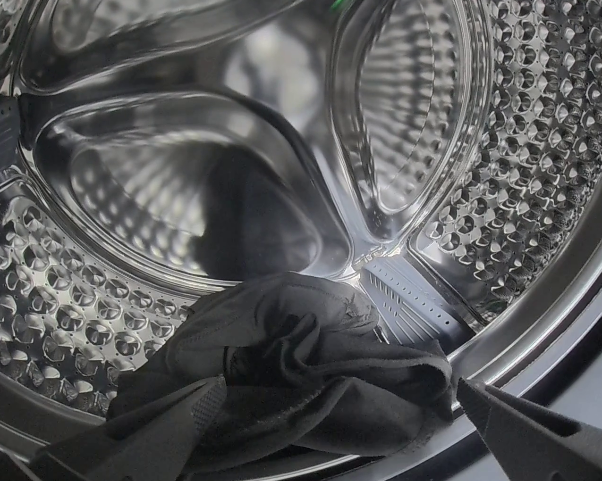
The surface at 423,313 and the surface at 393,228: distance?
Answer: 14.4 cm
how far away is the surface at 423,313 from the camera in this shot
Answer: 19.8 cm
What is the Euclidean distance between the surface at 186,184 and the surface at 536,86?
Answer: 37.6 cm
Say the depth of the surface at 193,54.
Answer: 16.4 cm
camera distance: the surface at 457,359 less than the surface at 536,86? (Y/N)
Answer: Y
